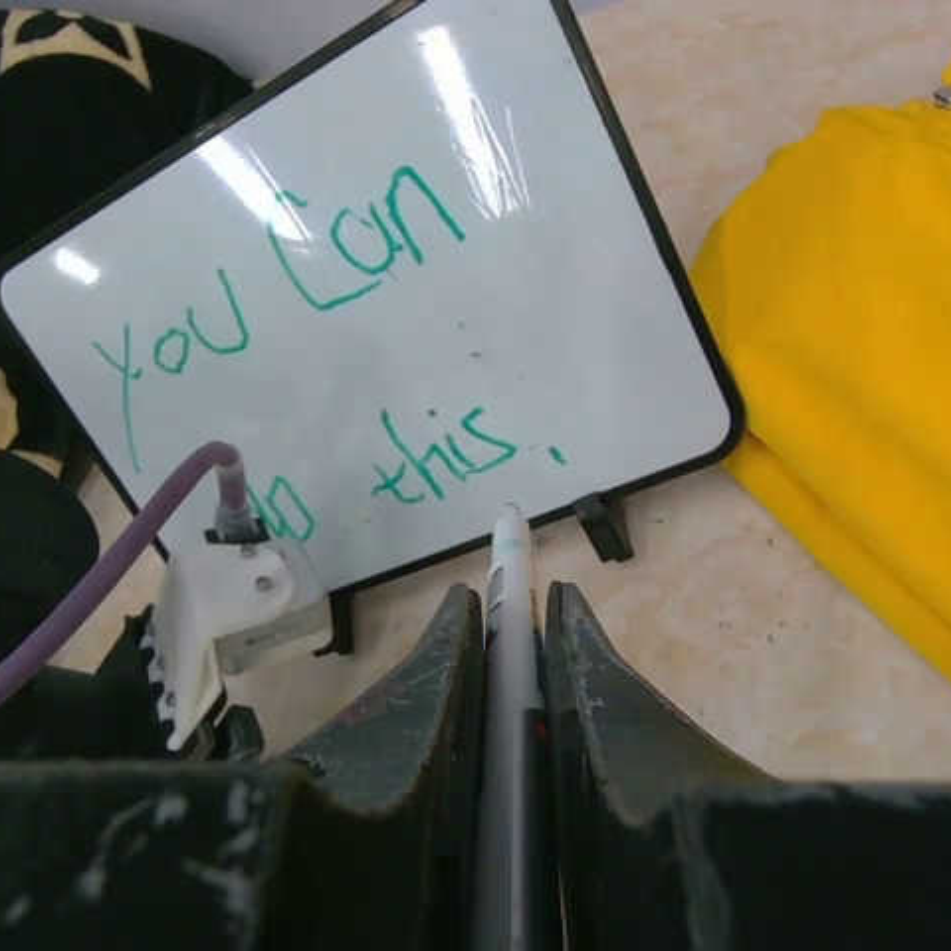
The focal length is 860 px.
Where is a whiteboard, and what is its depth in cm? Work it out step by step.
Pixel: (373, 292)
Edge pixels: (255, 93), (455, 550)
Size in the image = √((455 − 255)² + (550 − 93)²) = 499 px
Real size ≈ 21.0 cm
Depth = focal length × real size / size in the image = 860 × 21.0 / 499 = 36.2 cm
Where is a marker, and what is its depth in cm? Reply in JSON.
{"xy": [524, 843], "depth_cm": 8.3}
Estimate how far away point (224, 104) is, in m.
0.718
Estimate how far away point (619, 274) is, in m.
0.335
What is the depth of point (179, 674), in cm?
29.3
